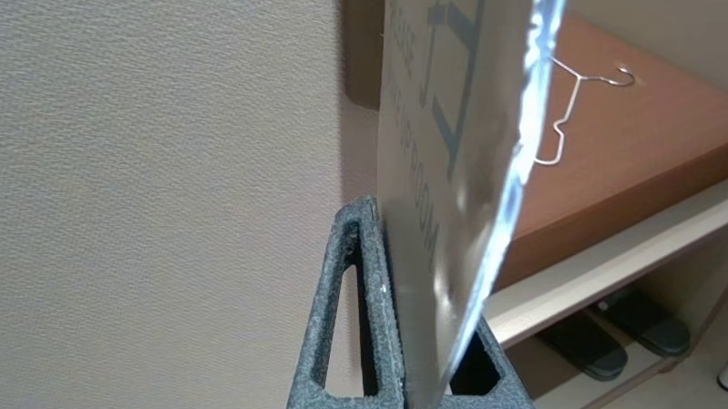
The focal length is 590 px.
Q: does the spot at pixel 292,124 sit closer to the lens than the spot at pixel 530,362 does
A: Yes
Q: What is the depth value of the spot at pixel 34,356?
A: I'd estimate 18.9 cm.
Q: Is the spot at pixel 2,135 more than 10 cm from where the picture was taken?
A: Yes
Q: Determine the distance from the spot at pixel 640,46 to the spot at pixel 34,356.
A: Somewhere around 98.1 cm.
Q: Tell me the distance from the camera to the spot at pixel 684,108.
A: The camera is 81.8 cm from the spot at pixel 684,108.
